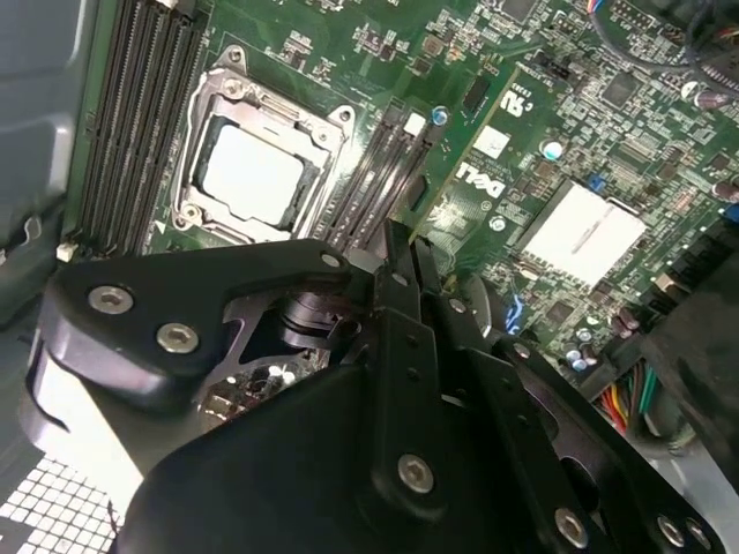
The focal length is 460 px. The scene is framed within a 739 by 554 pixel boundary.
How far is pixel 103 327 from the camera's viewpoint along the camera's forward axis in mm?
69

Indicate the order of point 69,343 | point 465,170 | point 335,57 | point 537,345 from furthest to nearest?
point 537,345 → point 465,170 → point 335,57 → point 69,343

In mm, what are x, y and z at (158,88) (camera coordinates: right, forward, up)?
(-98, 213, 87)

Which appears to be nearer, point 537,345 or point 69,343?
point 69,343

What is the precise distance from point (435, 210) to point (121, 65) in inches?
6.48

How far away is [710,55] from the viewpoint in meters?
0.186

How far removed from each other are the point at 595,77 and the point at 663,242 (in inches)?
3.68

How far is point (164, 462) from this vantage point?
5.9cm

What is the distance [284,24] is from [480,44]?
0.281 feet

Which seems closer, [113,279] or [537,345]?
[113,279]

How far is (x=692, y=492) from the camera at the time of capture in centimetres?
20.3

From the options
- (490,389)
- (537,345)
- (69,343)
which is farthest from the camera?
(537,345)

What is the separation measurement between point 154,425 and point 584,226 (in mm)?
208

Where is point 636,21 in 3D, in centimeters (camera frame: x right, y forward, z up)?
(11.1, 18.6, 10.4)

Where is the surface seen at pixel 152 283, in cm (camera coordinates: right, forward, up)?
(-3.9, 8.2, -0.2)

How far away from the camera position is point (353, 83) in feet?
0.682

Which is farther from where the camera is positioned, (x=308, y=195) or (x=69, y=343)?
(x=308, y=195)

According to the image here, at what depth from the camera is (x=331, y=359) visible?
0.114 m

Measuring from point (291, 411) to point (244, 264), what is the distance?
38mm

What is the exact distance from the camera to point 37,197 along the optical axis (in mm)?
236

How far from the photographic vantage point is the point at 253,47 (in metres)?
0.204

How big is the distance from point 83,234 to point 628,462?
27.4cm

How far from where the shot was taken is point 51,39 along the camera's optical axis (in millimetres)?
188
